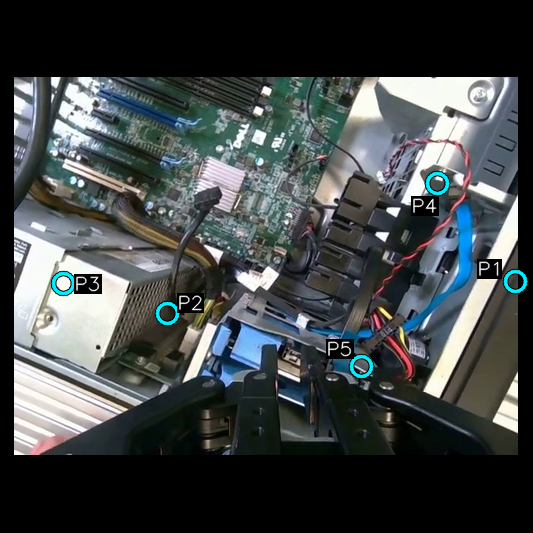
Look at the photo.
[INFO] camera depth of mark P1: 0.17 m
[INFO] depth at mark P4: 0.19 m
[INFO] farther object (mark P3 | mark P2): mark P2
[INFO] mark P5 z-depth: 0.20 m
